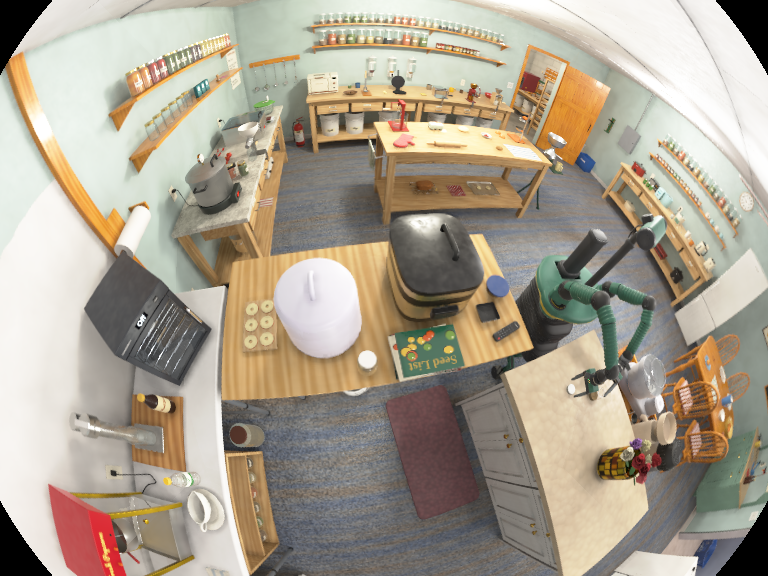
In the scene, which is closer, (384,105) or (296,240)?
(296,240)

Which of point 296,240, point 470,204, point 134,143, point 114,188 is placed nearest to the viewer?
point 114,188

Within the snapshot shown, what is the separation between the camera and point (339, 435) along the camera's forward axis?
66.89 inches

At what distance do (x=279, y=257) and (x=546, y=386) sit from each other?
60.29 inches

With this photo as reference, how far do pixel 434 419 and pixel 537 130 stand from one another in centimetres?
585.2

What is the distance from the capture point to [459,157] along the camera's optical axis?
220.5 centimetres

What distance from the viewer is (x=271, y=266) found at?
1318 millimetres

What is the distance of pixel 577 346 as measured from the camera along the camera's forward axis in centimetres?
117.6

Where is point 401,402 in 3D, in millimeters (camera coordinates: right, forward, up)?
(131, 1847, -854)

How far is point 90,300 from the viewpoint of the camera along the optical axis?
64.1 centimetres

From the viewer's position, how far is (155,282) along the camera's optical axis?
71.9 cm

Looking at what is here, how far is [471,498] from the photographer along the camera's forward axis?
144.8 centimetres

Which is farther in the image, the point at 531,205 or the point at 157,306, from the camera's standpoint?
the point at 531,205

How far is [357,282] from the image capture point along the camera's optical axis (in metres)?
1.297

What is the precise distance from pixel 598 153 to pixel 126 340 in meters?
7.296

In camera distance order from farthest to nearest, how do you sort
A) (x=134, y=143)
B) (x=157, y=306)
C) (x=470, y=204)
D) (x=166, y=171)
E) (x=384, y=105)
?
(x=384, y=105) → (x=470, y=204) → (x=166, y=171) → (x=134, y=143) → (x=157, y=306)

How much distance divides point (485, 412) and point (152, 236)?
241.3 cm

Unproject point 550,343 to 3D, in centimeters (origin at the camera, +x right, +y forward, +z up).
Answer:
(116.2, 156.8, -38.7)

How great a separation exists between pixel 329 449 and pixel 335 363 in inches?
40.55

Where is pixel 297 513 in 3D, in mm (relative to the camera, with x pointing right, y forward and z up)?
(-620, 1340, -1618)

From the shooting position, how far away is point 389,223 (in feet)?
9.211

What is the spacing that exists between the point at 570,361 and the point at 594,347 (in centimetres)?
24.1

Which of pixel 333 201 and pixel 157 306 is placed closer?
pixel 157 306
